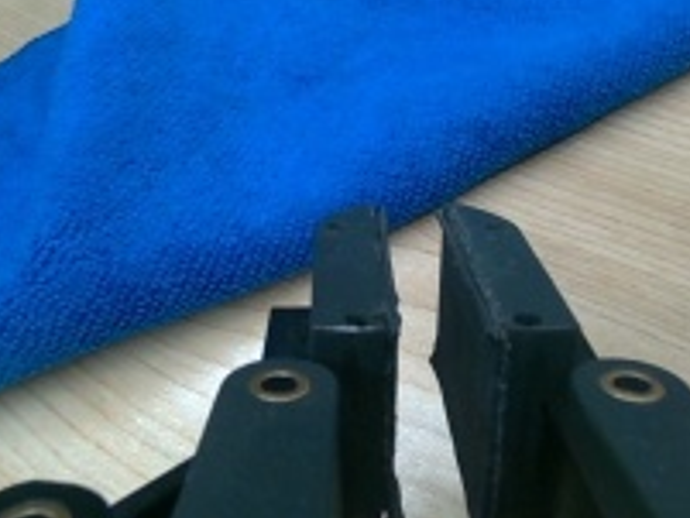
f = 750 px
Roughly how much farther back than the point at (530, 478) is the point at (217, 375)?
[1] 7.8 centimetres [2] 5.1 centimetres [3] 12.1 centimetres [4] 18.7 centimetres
1
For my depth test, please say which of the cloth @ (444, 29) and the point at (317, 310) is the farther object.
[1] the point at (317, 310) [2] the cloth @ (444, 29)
2
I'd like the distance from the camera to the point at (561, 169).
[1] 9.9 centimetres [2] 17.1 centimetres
2
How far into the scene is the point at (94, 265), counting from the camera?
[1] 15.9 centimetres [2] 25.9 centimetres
1
